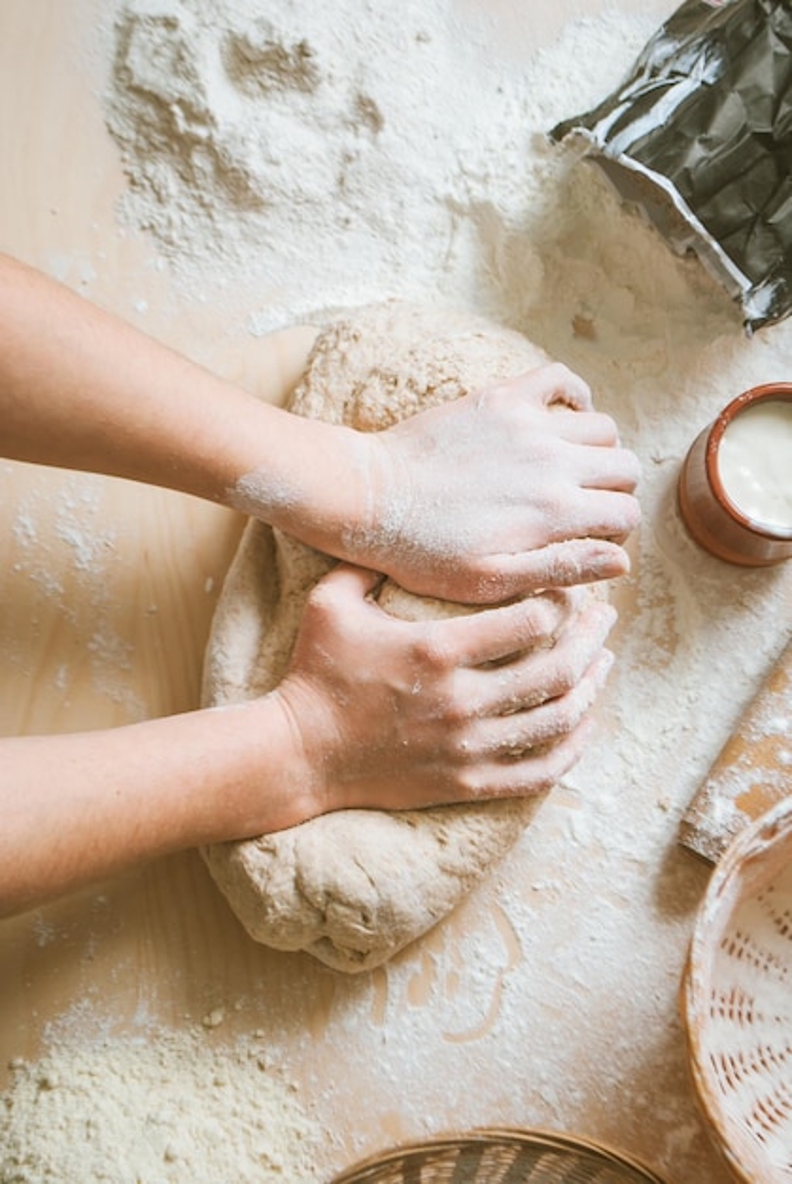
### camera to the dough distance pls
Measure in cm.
Its depth is about 73.4 centimetres.

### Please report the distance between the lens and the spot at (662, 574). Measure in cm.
Roughly 79.0 centimetres from the viewpoint.

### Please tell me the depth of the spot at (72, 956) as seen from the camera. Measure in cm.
I'd say 74.9 centimetres.

